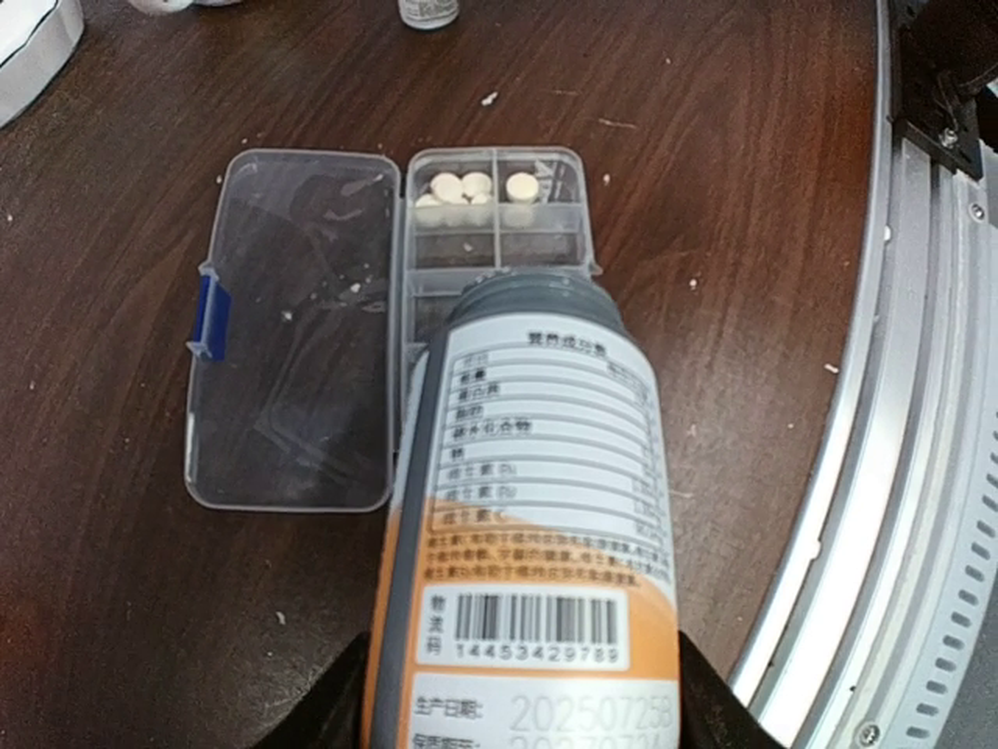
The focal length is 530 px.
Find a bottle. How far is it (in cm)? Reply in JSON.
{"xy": [527, 631], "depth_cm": 6.1}
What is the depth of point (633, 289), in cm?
19.0
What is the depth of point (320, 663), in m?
0.157
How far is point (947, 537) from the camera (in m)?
0.172
